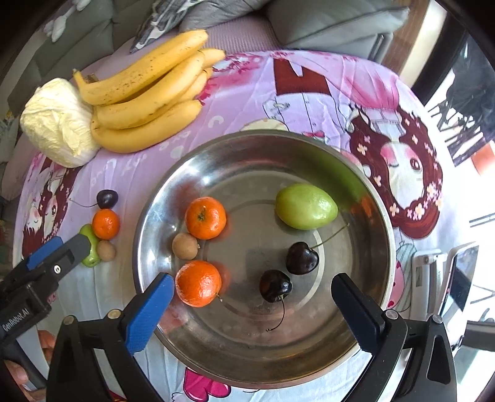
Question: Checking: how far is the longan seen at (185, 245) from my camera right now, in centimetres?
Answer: 16.0

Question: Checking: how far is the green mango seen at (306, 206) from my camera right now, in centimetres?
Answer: 14.5

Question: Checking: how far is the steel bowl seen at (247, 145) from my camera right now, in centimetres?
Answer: 17.2

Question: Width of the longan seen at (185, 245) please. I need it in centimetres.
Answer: 2.5

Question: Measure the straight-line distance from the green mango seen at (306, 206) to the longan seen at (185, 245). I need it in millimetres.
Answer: 108

